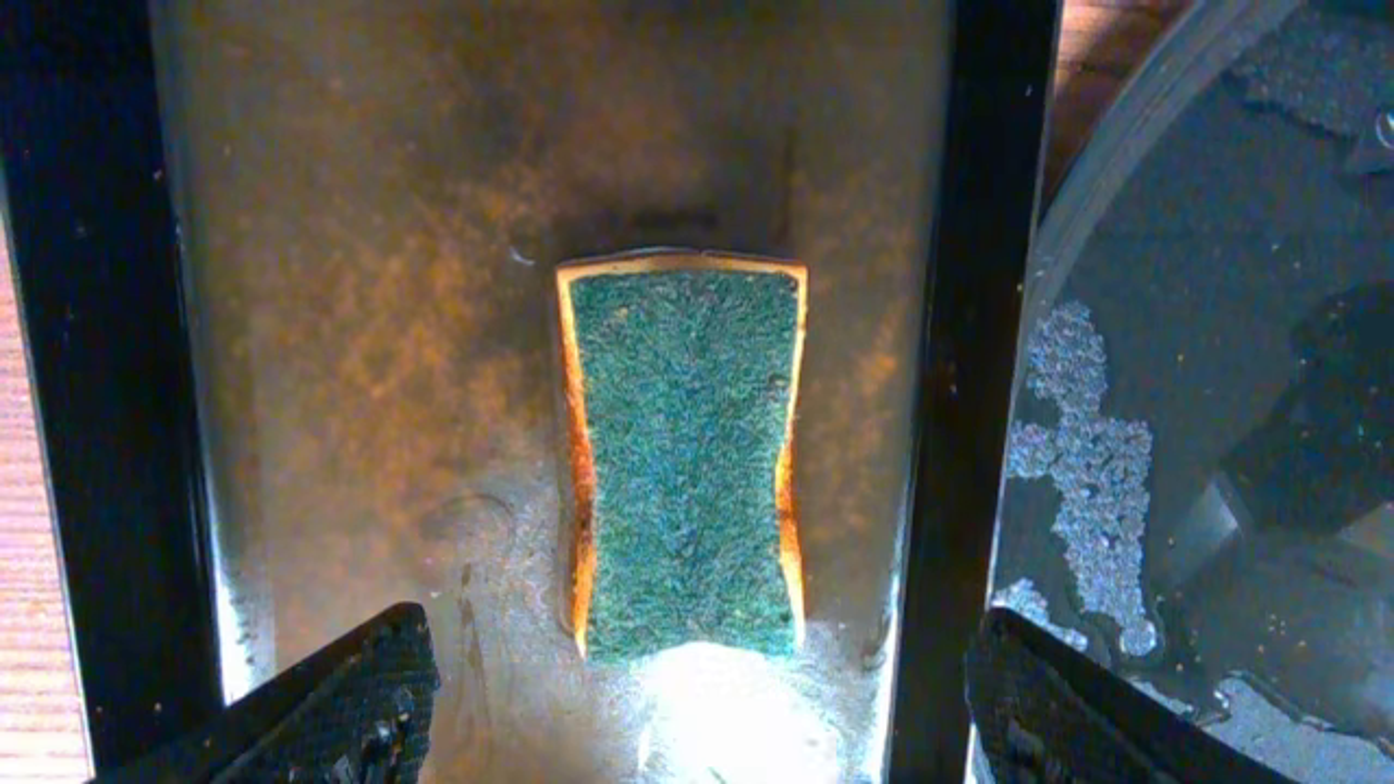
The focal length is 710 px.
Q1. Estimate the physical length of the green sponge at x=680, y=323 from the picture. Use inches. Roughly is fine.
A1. Probably 3 inches.

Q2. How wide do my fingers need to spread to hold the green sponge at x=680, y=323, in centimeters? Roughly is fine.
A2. 5 centimeters, roughly.

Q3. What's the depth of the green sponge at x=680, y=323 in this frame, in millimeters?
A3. Depth: 144 millimeters.

